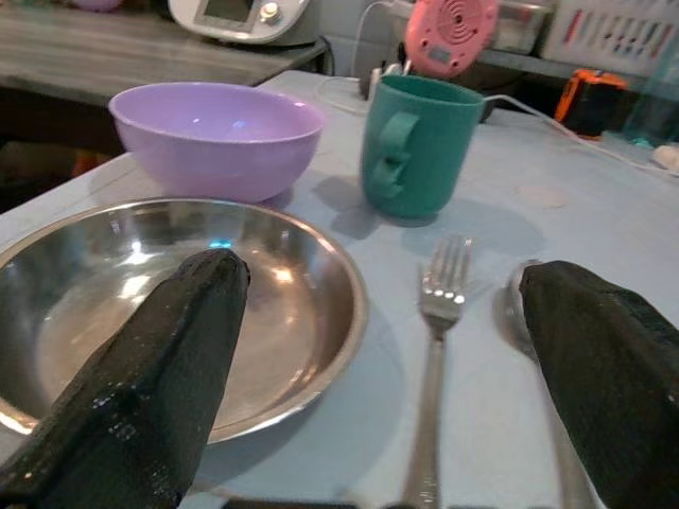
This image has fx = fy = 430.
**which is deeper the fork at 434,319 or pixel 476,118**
pixel 476,118

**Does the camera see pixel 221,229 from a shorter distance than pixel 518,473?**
no

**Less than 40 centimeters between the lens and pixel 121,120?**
yes

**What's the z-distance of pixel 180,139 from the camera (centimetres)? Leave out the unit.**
23.3

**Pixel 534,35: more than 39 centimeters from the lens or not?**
yes

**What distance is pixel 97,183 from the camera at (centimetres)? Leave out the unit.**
30.8

